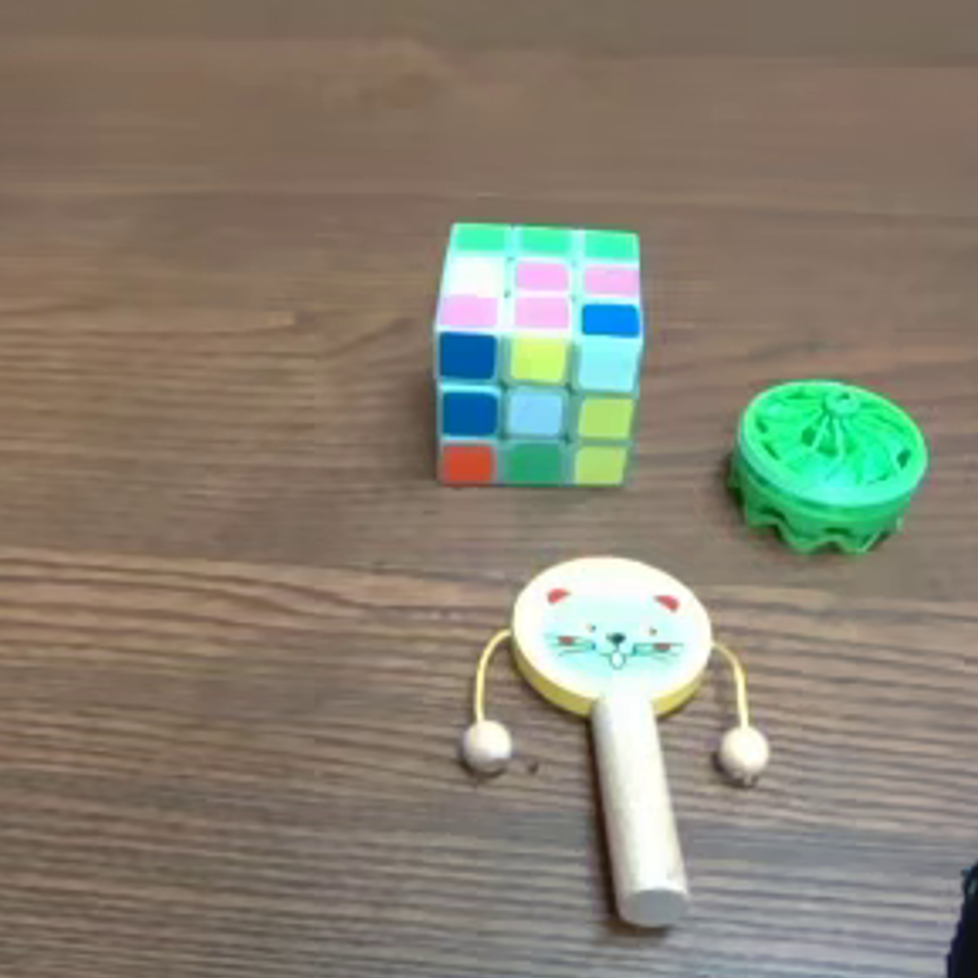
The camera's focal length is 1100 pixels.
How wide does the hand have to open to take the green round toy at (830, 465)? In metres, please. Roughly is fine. 0.05 m, roughly.
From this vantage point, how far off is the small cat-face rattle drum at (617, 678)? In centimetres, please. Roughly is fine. Maybe 27 cm.
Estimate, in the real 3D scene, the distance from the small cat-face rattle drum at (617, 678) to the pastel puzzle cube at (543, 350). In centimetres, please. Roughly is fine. They're about 9 cm apart.
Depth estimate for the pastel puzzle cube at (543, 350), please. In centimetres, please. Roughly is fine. Around 30 cm.
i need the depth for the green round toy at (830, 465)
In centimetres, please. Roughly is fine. The camera is 31 cm from the green round toy at (830, 465).
